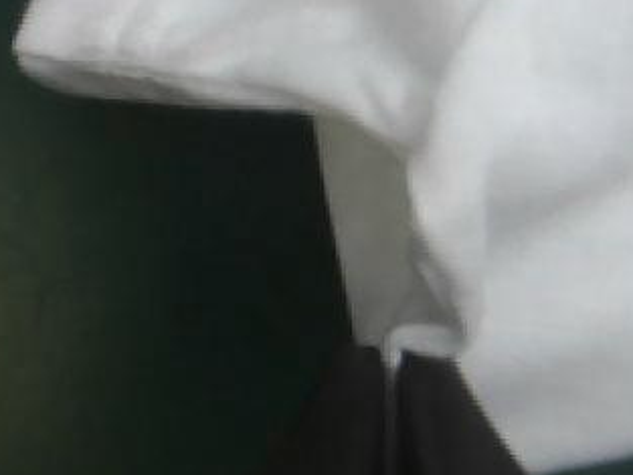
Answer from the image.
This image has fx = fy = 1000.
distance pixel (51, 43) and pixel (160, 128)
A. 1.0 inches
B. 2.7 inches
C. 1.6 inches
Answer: A
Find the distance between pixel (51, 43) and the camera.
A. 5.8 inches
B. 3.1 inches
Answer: A
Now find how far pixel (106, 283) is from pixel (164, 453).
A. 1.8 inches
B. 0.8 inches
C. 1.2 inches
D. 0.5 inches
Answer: C
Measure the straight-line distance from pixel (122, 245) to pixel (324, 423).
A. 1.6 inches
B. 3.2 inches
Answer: B
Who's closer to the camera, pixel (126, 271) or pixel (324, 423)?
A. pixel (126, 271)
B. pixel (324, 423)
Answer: B
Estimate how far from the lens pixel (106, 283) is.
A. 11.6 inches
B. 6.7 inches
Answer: B
